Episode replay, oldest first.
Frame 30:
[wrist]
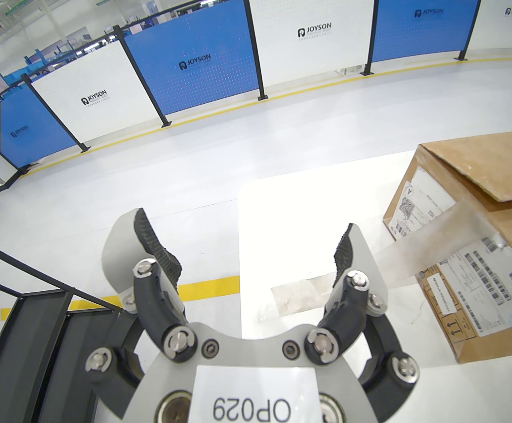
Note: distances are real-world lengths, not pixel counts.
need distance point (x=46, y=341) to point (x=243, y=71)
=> 9.9 ft
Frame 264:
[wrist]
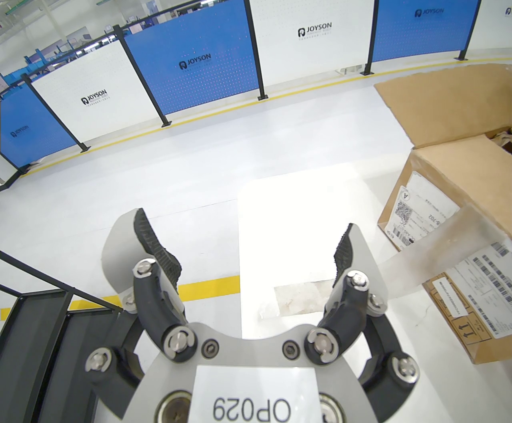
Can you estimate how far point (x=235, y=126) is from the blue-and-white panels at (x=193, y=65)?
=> 3.2 ft
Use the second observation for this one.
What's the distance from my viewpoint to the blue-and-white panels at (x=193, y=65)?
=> 7.5 ft
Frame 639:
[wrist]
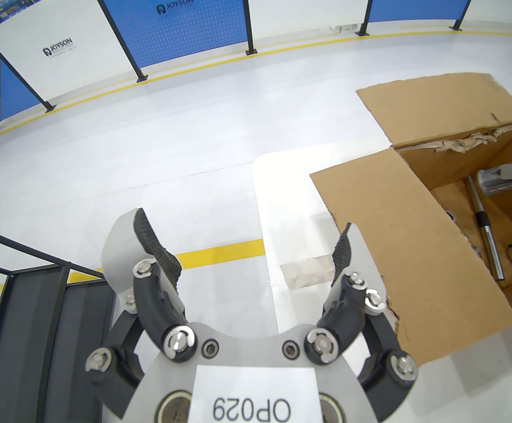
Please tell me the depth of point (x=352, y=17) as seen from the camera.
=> 7.0 ft
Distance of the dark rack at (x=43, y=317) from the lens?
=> 2.2 ft
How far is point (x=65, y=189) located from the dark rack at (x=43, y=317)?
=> 4.1 ft
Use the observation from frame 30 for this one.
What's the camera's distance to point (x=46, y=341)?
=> 2.2 ft
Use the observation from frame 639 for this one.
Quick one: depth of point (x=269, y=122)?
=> 5.2 ft
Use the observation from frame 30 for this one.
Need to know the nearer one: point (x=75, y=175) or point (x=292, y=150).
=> Point (x=292, y=150)
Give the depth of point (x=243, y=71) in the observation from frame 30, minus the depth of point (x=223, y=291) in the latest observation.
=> 4.7 ft
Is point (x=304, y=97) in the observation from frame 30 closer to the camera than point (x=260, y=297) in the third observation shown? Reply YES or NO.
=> NO
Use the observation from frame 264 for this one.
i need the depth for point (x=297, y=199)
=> 1.4 ft
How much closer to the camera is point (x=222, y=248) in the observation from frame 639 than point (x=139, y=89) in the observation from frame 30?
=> 4.3 ft
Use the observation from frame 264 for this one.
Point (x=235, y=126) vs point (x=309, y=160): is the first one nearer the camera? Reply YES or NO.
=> NO
